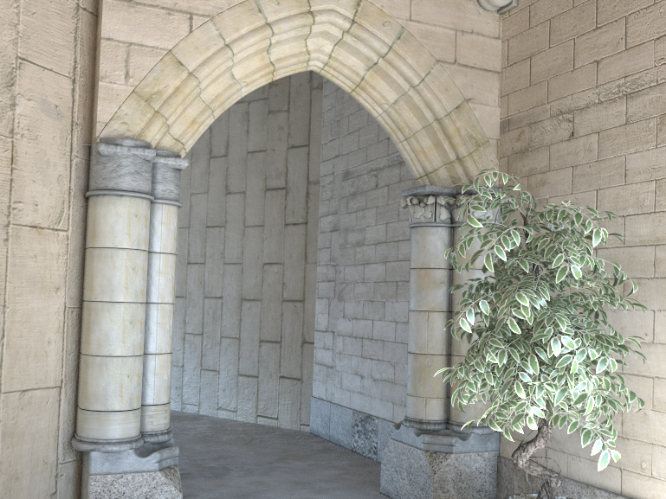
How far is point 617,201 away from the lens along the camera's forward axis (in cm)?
339

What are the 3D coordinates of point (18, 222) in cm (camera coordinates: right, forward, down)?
(-128, 313, -11)

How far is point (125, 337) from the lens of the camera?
10.8ft

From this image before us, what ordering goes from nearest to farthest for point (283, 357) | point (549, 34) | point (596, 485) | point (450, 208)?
point (596, 485) → point (549, 34) → point (450, 208) → point (283, 357)

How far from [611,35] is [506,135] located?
828 millimetres

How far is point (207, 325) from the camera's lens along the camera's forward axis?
23.7 feet

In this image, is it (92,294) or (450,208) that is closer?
(92,294)

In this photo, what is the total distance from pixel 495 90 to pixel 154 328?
7.32 ft

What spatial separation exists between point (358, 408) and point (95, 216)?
289cm

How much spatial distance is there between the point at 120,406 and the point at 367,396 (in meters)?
2.52

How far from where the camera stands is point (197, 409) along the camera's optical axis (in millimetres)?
7229

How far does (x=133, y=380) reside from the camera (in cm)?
332

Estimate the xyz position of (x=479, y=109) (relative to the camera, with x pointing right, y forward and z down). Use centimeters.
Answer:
(80, 418, -76)

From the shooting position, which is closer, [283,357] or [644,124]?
[644,124]

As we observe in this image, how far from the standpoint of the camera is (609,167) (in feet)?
11.3

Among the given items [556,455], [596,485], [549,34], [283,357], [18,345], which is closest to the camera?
[18,345]

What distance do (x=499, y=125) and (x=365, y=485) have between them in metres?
2.24

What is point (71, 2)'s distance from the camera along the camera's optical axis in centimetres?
340

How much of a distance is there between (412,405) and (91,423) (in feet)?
5.61

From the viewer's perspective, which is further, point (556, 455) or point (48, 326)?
point (556, 455)

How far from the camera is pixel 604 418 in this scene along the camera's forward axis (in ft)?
11.1

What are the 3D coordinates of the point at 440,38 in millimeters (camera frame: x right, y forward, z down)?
(571, 4095, -1124)

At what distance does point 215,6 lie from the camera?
360 centimetres
